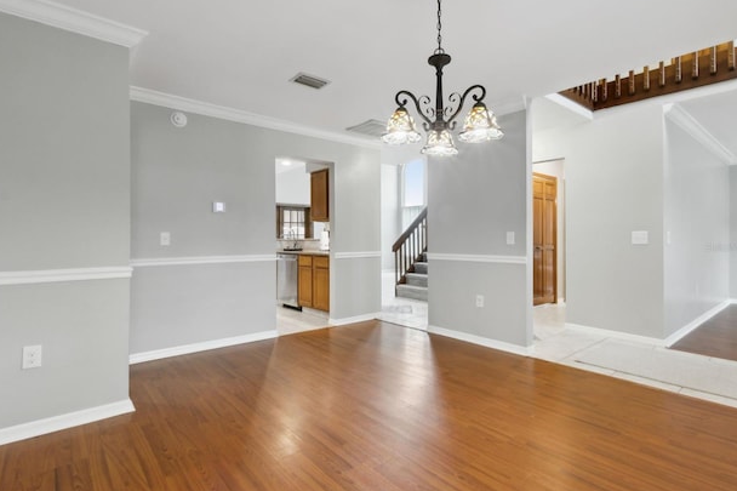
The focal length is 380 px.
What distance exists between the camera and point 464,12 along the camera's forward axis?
89.5 inches

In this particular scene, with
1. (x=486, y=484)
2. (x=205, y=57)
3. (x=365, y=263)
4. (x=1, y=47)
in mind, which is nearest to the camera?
(x=486, y=484)

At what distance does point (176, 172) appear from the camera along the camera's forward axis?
11.9ft

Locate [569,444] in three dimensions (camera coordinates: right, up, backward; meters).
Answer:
(1.12, -1.11, -2.12)

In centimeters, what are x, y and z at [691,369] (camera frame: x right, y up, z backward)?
(278, -107, -331)

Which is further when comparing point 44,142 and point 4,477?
point 44,142

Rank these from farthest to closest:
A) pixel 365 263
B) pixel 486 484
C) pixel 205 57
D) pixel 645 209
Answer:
pixel 365 263, pixel 645 209, pixel 205 57, pixel 486 484

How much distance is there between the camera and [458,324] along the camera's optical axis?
4337 millimetres

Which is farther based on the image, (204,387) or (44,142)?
(204,387)

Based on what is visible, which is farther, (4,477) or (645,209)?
(645,209)

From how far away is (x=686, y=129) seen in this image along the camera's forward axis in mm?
4633

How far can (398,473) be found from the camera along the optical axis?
6.08ft

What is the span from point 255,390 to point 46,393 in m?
1.25

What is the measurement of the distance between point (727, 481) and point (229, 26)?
3.67m

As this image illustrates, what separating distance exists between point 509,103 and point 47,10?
3.62 metres

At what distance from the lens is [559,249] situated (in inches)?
256

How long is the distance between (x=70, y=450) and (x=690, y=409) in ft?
12.5

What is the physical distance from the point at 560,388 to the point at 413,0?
9.39 feet

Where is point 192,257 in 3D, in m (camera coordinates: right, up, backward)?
(-1.76, -0.12, -3.72)

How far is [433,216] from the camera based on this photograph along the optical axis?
4628 mm

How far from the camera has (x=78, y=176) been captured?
2341 millimetres

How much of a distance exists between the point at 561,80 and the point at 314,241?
5.52m

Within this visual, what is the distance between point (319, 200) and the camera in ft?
18.1
